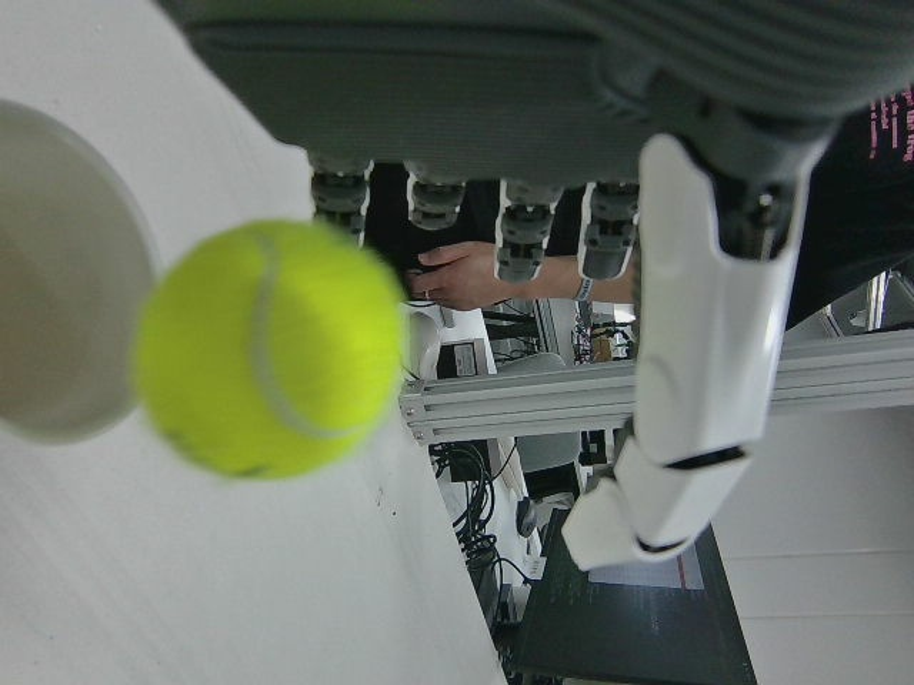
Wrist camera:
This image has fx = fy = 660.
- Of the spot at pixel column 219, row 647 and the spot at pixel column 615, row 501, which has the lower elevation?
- the spot at pixel column 219, row 647
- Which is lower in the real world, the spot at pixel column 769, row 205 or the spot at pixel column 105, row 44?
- the spot at pixel column 105, row 44
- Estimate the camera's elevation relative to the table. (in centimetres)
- 24.6 cm
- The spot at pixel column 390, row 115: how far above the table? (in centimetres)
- 21.8 cm
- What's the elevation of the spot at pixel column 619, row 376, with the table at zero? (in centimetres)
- 22.1 cm
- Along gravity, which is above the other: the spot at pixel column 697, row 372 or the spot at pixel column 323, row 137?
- the spot at pixel column 697, row 372
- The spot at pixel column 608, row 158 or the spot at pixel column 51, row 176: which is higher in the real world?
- the spot at pixel column 608, row 158
